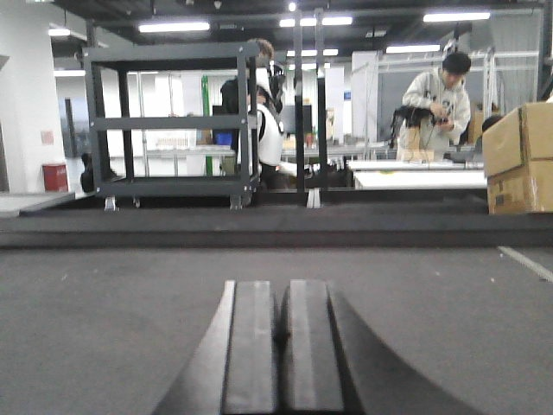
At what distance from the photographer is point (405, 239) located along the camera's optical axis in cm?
100.9

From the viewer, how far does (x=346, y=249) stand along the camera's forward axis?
3.308ft

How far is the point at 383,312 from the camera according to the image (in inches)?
27.00

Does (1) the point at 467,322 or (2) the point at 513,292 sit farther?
(2) the point at 513,292

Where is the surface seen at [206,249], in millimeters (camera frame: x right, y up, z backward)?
(-170, -138, -1043)

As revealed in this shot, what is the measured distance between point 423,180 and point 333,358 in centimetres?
230.9

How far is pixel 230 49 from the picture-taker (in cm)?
172.2

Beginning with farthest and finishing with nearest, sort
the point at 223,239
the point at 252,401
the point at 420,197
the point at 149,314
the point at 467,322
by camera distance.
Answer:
the point at 420,197 → the point at 223,239 → the point at 149,314 → the point at 467,322 → the point at 252,401

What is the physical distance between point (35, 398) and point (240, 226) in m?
0.60

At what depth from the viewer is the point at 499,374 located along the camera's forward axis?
0.51 meters

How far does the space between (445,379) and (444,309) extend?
19.7 centimetres

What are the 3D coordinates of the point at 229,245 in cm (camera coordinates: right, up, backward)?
(-11.7, -13.1, -105.3)

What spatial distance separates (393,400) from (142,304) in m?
0.73

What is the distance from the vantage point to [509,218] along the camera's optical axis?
97.5cm

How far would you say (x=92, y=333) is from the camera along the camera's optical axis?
64.3 centimetres

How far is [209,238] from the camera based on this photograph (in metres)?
1.05

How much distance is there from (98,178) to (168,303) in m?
1.21

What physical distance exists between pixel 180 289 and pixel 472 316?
50.2 centimetres

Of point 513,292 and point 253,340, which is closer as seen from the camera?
point 253,340

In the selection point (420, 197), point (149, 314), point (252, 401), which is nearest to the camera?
point (252, 401)

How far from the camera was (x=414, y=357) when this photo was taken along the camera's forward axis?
21.84 inches

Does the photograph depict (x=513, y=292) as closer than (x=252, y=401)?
No

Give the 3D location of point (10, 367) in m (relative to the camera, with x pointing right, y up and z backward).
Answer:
(-0.342, -0.225, -0.551)
